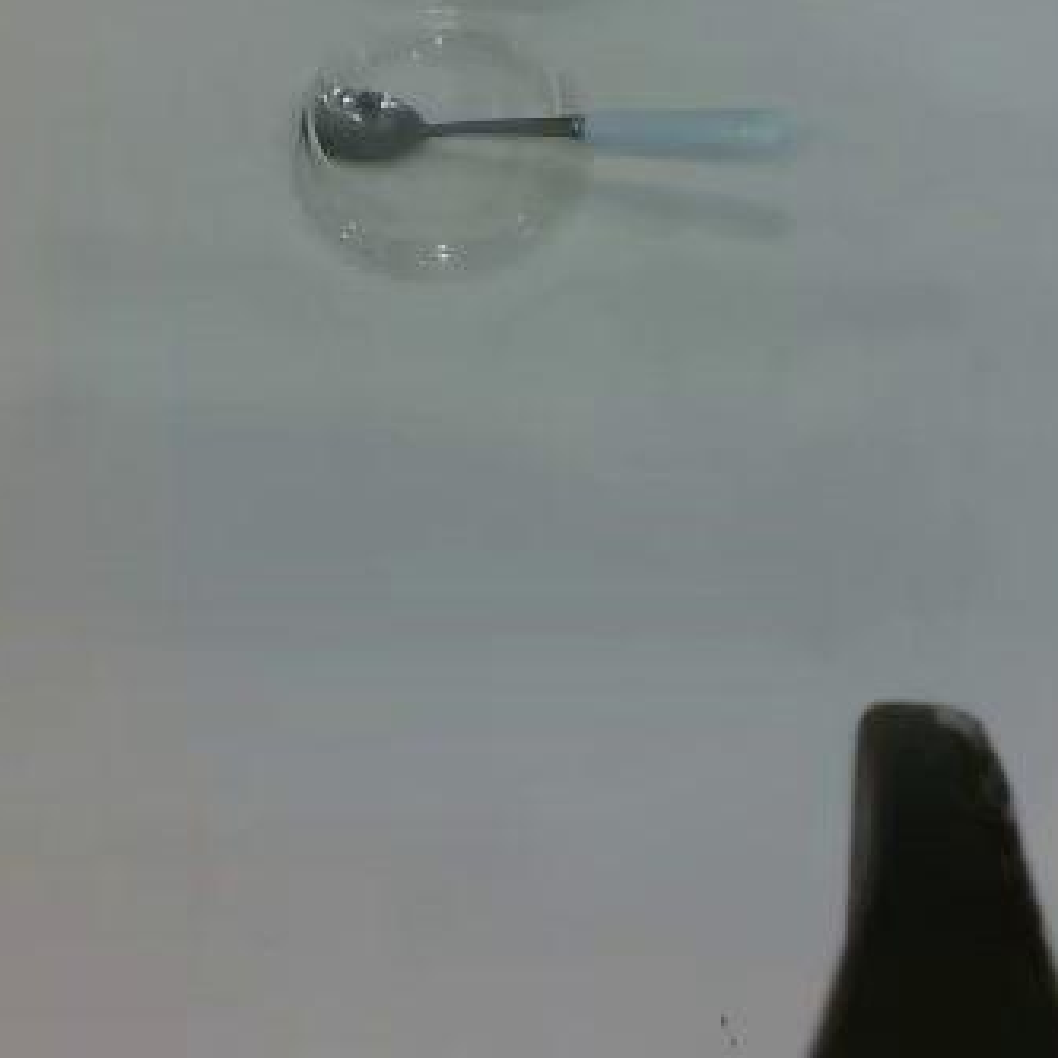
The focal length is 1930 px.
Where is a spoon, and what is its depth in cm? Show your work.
Pixel: (357, 122)
Opposite edges: (306, 121), (782, 149)
Apparent size = √((782 - 306)² + (149 - 121)²) = 477 px
Actual size ≈ 14.0 cm
Distance from the camera = focal length · actual size / apparent size = 1930 · 14.0 / 477 = 56.6 cm
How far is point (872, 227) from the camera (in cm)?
55.1
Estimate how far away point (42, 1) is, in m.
0.598
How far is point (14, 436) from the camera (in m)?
0.522
